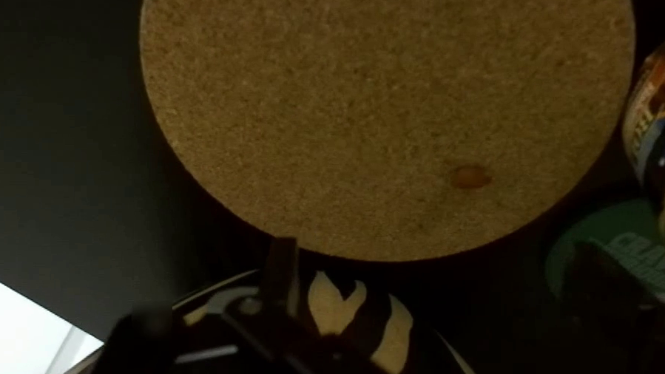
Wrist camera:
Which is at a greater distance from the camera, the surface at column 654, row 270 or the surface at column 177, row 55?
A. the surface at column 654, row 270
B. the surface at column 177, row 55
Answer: A
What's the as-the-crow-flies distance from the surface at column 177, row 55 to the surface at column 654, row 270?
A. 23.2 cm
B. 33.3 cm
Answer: A
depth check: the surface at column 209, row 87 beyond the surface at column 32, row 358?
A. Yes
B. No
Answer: B
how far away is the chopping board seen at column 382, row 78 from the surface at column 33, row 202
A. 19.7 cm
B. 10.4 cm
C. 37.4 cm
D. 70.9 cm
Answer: A
